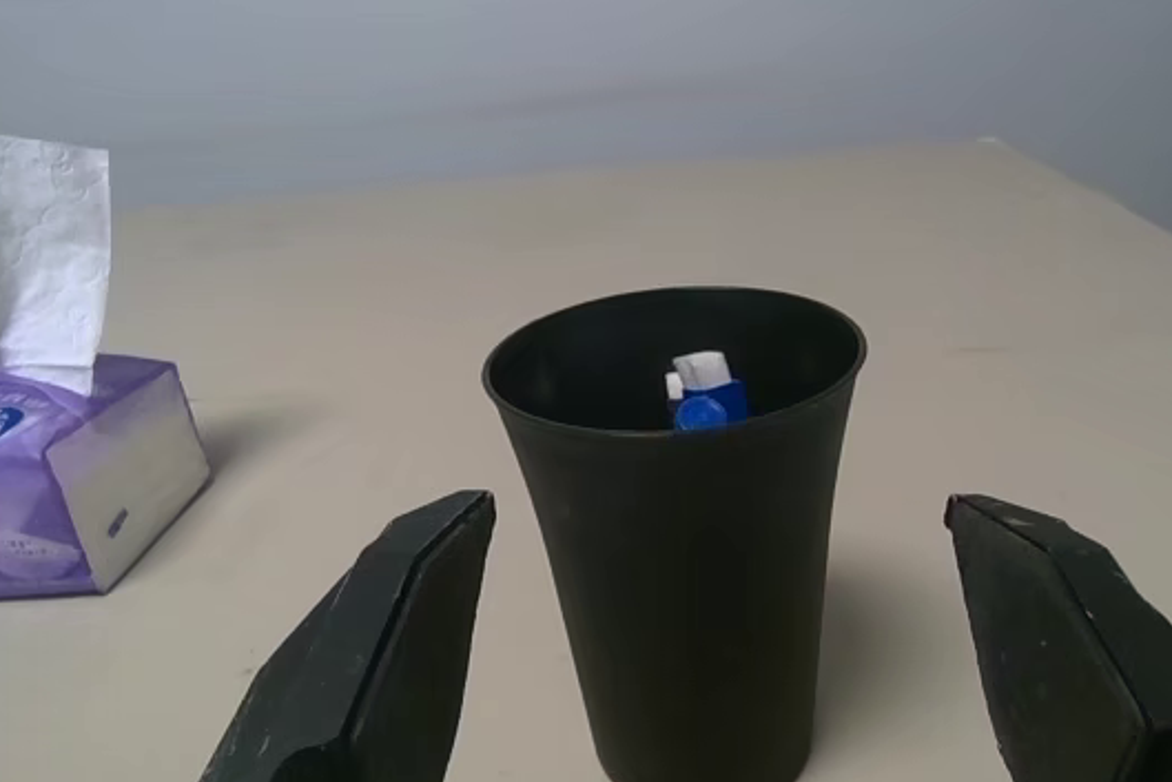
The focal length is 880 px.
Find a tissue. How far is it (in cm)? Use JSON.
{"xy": [16, 202], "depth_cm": 34.1}
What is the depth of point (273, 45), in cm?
132.4
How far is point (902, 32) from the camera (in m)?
1.308
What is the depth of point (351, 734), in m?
0.079
